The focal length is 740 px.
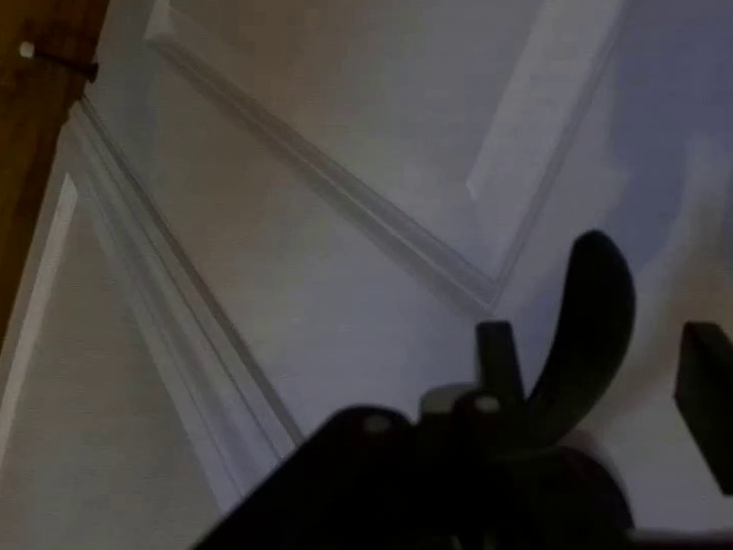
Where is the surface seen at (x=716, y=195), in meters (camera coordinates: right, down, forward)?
(0.107, -0.025, 0.216)

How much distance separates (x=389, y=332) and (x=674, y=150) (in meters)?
0.163

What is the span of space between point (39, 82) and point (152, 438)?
59.6 centimetres

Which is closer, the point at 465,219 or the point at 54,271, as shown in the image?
the point at 465,219

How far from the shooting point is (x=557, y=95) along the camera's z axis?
0.285 metres

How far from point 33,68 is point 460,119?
802mm

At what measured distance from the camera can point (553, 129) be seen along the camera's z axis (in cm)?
28.3

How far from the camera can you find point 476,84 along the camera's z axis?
33.0 cm

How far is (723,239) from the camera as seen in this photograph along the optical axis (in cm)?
21.1

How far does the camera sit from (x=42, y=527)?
2.612 feet

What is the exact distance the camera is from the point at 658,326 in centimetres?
22.4

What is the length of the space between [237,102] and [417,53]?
23.1 centimetres

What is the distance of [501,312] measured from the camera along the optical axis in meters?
0.289

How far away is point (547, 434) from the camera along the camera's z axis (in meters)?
0.184

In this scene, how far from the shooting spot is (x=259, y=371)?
45.5 cm

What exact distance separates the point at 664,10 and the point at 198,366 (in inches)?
14.38

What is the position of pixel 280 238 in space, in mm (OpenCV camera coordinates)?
(-51, -22, 470)

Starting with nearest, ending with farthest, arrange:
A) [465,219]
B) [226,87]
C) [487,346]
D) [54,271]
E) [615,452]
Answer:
[487,346] → [615,452] → [465,219] → [226,87] → [54,271]

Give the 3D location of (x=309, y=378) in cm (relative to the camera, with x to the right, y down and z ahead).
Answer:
(-3.0, 5.6, 40.5)

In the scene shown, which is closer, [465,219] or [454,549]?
[454,549]

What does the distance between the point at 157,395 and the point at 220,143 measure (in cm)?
19.7

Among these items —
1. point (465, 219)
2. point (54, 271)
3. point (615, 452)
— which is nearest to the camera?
point (615, 452)
